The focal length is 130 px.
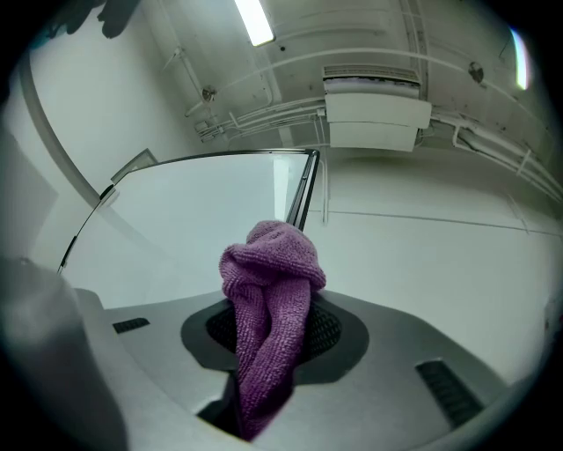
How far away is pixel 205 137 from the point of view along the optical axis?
1686 millimetres

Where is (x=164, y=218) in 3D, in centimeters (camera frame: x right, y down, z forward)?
(-20.9, -0.5, 20.4)

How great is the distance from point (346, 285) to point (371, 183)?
36.04 inches

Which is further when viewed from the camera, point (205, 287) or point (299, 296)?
point (205, 287)

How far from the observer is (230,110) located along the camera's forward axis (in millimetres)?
1496

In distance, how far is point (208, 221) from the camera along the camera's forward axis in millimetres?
179

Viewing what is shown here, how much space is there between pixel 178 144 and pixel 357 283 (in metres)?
2.373

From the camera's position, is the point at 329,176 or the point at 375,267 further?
the point at 329,176

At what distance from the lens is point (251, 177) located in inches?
8.98

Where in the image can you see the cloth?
[269,303]

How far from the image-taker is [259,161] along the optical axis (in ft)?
0.850

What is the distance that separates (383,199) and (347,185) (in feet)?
1.102

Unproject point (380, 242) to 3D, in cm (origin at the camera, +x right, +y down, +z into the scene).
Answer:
(63.3, 13.6, 69.3)

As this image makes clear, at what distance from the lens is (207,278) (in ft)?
0.415

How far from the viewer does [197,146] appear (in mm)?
1681

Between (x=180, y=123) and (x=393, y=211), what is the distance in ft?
8.555

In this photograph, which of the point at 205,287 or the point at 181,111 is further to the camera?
the point at 181,111

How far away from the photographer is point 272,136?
160.8cm
